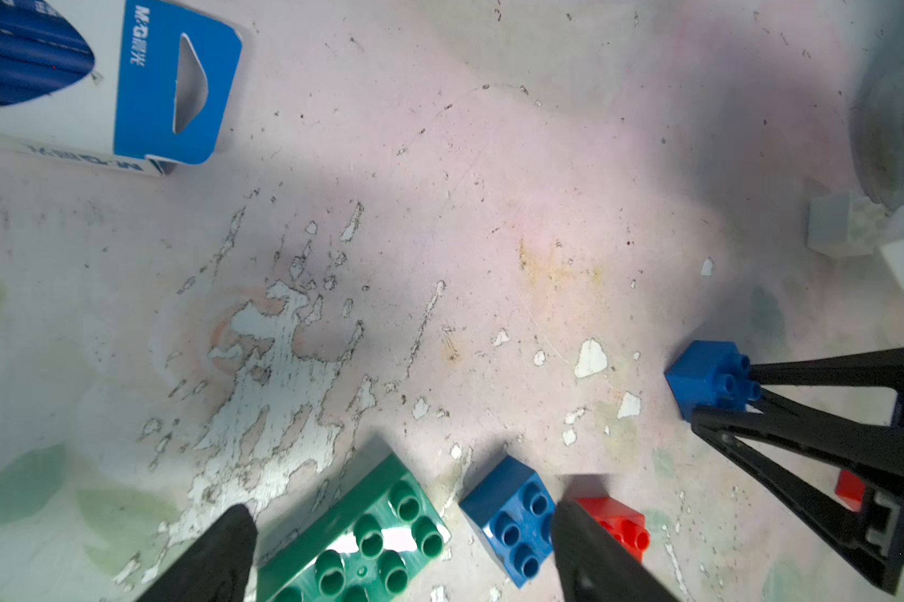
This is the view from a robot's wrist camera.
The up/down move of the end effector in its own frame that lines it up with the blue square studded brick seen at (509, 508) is 4.5 cm down.
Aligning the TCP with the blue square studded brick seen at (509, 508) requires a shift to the right.
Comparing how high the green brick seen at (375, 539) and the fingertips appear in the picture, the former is lower.
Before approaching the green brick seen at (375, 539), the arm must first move 0.9 cm to the left and 3.9 cm down.
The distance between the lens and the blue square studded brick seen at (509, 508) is 14.4 cm.
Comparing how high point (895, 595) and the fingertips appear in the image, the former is lower.
